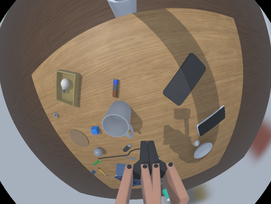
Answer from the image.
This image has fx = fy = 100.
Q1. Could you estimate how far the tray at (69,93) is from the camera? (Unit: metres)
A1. 0.276m

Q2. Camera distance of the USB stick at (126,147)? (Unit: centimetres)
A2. 34.8cm

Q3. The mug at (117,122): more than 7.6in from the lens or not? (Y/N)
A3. Y

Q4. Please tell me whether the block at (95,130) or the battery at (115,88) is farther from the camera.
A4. The block

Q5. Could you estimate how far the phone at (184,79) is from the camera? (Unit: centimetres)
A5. 25.1cm

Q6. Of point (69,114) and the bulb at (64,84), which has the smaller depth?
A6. The bulb at (64,84)

